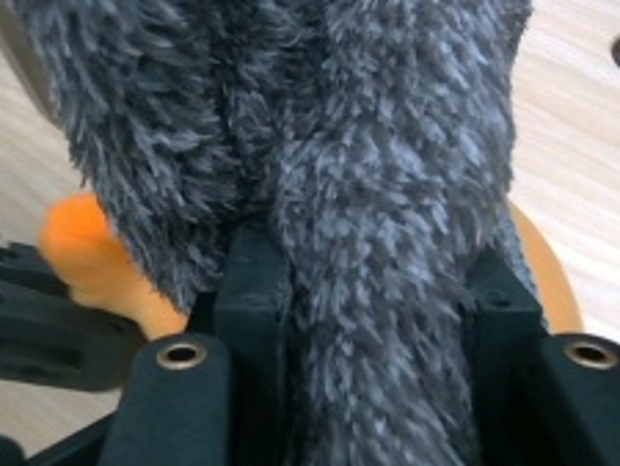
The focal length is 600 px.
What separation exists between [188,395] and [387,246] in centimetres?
3.0

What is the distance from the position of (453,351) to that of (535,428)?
13 mm

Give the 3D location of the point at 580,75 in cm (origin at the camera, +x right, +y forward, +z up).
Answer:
(14.6, 32.3, 8.5)

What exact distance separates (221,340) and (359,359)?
1.7 cm

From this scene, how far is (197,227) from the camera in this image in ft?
0.298

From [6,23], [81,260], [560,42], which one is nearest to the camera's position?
[81,260]

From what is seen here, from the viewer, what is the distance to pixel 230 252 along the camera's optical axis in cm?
8.6

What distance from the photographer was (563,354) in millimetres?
70

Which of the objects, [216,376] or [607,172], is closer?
[216,376]

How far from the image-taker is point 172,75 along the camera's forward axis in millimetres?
81

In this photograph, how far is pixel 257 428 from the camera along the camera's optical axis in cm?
7.5

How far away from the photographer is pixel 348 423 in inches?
2.82

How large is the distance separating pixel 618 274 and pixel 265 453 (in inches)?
8.80

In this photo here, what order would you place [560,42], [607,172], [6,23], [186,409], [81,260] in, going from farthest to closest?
[560,42]
[607,172]
[6,23]
[81,260]
[186,409]

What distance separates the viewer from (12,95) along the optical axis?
30.0 centimetres

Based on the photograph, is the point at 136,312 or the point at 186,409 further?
the point at 136,312

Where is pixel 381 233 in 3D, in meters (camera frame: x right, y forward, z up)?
(0.009, 0.076, 0.000)

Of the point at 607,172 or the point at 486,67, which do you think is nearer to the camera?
the point at 486,67

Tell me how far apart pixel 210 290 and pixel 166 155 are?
0.022 meters

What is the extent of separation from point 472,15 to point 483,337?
1.69 inches

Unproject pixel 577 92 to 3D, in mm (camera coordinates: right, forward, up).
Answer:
(141, 316, 74)

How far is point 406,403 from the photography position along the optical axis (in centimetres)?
7.1

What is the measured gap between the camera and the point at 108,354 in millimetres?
143
